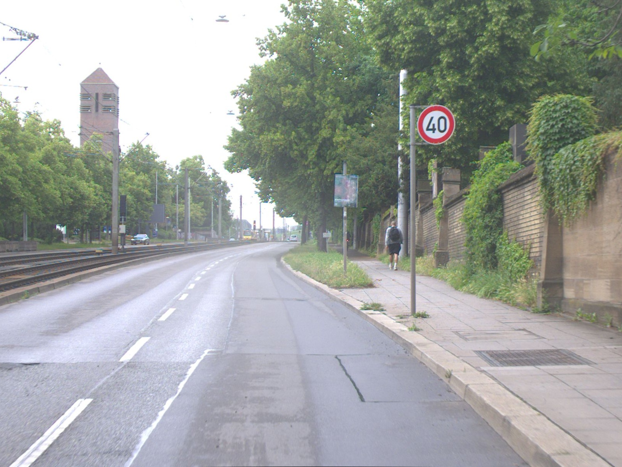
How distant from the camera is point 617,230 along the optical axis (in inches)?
683

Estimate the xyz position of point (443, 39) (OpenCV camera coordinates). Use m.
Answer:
(4.23, -6.13, 42.43)

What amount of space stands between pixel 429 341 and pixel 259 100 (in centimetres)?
6474

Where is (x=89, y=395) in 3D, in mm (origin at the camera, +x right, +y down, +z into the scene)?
(-1855, 1346, 11152)

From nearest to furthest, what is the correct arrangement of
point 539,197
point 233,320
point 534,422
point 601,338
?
point 534,422
point 601,338
point 233,320
point 539,197

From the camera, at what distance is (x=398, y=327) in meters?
17.8

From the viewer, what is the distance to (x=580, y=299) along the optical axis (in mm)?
19792

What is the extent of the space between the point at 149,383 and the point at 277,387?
117cm

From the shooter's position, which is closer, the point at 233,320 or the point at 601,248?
the point at 601,248

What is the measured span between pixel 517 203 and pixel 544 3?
16.1 m

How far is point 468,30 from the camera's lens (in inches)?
1624

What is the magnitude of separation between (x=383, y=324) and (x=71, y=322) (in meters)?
4.53

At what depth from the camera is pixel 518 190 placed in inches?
1043

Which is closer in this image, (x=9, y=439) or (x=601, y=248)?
(x=9, y=439)

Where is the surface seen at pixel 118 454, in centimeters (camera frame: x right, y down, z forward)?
(-123, 140, 852)

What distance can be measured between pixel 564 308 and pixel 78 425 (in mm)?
11975

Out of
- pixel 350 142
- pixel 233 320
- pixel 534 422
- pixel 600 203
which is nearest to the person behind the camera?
pixel 534 422

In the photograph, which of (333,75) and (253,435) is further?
(333,75)

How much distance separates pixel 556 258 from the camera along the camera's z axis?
20.4 m

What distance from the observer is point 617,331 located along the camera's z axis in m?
16.3

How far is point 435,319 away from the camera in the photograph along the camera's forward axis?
19.2m

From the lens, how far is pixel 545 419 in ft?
30.2

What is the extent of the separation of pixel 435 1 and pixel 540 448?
36.1m
